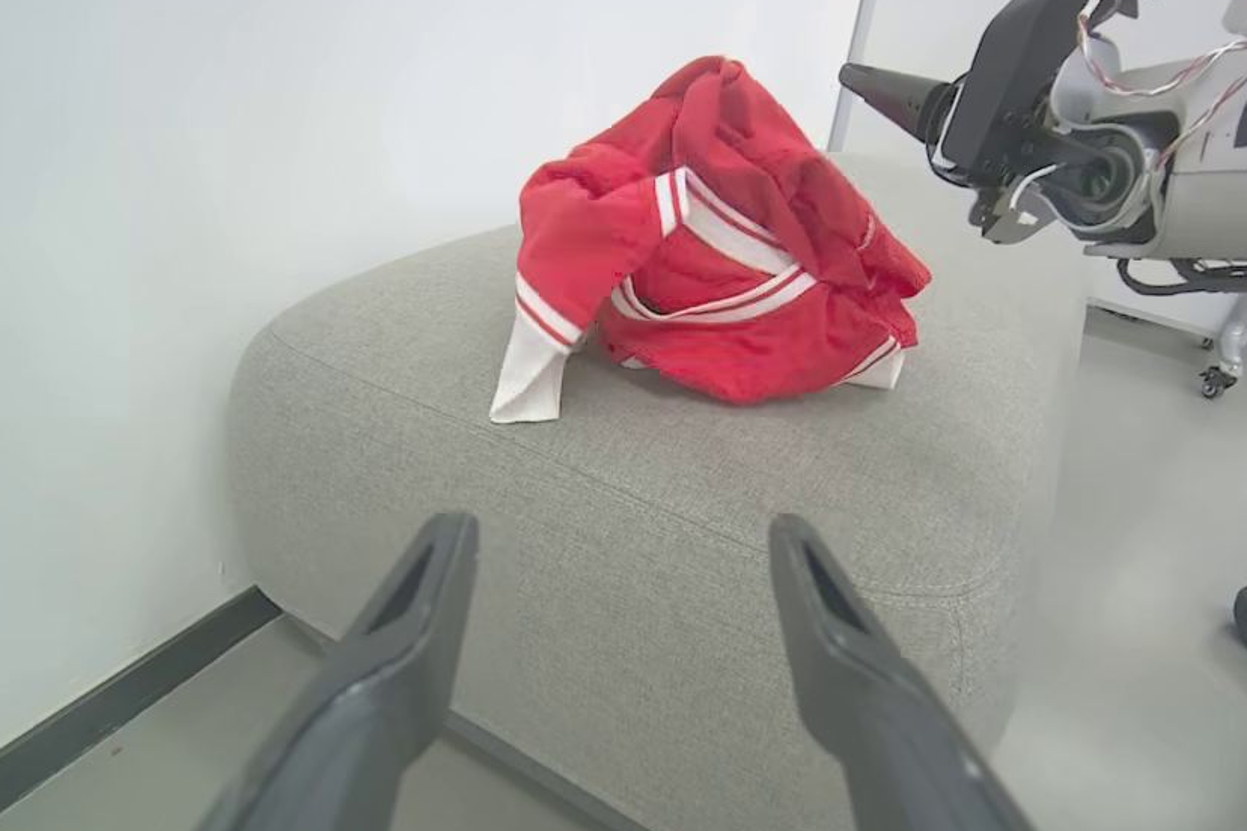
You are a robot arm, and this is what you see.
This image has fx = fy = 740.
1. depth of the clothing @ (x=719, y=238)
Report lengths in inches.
About 15.7 inches.
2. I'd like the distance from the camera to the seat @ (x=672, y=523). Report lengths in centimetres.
About 39.6 centimetres.
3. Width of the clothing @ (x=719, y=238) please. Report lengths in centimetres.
About 19.9 centimetres.
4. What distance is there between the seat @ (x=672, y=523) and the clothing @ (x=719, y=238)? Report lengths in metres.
About 0.157 metres.
